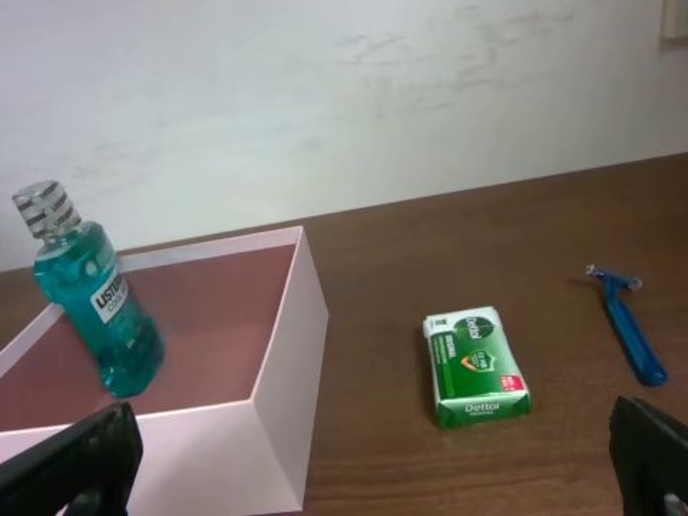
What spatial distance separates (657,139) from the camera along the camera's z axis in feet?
1.88

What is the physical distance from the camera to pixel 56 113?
0.60m

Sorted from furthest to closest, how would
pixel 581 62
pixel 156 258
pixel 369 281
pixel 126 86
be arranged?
pixel 126 86, pixel 581 62, pixel 369 281, pixel 156 258

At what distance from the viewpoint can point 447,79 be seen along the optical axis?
552 millimetres

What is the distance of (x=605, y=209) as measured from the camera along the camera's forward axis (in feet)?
1.61

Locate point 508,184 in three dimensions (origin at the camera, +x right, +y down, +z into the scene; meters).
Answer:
(0.217, -0.097, 0.605)

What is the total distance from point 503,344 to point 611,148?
41.2cm

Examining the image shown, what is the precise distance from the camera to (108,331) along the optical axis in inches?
14.04

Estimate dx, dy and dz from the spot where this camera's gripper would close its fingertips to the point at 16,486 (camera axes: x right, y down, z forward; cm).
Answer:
(-5.1, -0.2, -2.6)

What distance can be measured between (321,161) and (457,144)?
0.581 feet

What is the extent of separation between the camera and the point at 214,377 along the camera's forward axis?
389 mm

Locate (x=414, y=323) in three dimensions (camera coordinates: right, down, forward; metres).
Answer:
(0.061, 0.055, 0.394)

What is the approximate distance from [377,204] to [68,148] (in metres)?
0.41

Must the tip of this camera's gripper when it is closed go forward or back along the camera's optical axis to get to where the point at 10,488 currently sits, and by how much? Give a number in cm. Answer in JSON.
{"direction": "back", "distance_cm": 2.7}

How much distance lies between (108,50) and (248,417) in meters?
0.52

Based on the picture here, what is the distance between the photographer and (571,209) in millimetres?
508

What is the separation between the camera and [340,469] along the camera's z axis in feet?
0.94

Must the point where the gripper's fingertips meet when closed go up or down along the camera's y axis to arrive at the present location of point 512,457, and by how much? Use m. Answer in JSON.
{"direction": "down", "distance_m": 0.082}

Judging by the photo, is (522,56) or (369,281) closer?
(369,281)

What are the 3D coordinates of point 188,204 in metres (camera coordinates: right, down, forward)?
(-0.214, -0.074, 0.652)

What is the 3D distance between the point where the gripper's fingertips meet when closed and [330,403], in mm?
251

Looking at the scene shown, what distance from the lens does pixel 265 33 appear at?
539mm

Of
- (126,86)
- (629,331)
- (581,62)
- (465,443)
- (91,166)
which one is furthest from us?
(91,166)

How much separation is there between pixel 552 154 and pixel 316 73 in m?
0.32

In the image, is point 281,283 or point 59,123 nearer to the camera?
point 281,283

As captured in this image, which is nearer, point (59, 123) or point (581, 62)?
point (581, 62)

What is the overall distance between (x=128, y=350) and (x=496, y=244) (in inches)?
14.05
